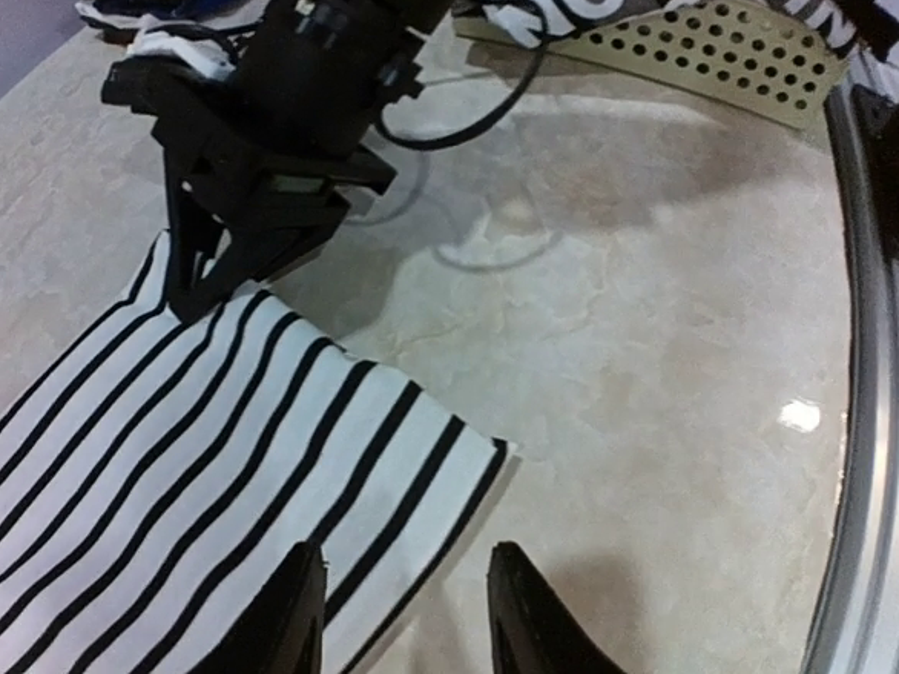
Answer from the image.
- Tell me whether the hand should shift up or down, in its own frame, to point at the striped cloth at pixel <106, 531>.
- In the end effector's frame, the vertical direction toward the striped cloth at pixel <106, 531> is down.
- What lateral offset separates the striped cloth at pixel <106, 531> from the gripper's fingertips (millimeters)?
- Measured sideways from the fingers, the position of the striped cloth at pixel <106, 531> is 125 millimeters left.
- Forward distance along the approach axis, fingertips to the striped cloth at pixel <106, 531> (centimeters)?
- The forward distance from the fingertips along the tool axis to the striped cloth at pixel <106, 531> is 6.0 centimeters.
